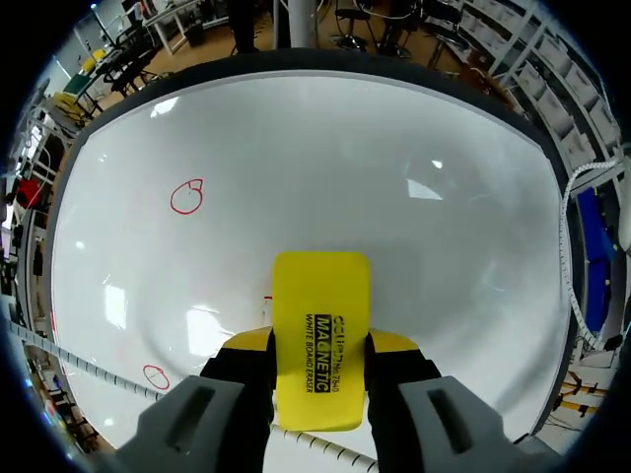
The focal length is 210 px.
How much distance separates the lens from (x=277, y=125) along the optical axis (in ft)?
0.494

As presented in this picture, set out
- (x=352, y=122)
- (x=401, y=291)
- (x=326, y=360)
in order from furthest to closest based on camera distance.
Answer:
(x=352, y=122) → (x=401, y=291) → (x=326, y=360)

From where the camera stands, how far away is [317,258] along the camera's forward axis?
0.328 feet

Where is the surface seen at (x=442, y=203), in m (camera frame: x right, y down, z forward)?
(0.095, -0.030, 0.140)

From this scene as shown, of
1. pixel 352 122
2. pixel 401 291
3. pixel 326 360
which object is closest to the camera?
pixel 326 360

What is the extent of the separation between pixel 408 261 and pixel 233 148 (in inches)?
6.24

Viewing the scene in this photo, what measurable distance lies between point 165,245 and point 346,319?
0.143 meters

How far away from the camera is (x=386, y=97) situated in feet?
0.529

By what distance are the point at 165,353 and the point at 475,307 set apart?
0.249m

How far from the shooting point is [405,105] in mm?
160

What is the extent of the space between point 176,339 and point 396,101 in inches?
11.11

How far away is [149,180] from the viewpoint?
0.461 ft

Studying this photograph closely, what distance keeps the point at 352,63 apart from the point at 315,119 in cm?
11.3

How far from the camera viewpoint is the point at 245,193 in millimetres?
138

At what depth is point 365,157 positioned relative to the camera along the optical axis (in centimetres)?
14.6

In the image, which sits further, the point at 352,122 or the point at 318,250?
the point at 352,122

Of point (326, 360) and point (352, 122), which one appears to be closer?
point (326, 360)

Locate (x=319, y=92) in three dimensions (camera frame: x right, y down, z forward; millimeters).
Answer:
(-1, -141, 160)

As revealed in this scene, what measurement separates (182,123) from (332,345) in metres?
0.234

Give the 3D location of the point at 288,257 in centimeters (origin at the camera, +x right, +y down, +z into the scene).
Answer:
(-1.6, 0.8, 9.9)

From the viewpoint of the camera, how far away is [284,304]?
0.093 metres

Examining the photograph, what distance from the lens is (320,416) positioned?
7.9 cm

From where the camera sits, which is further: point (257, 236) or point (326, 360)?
point (257, 236)
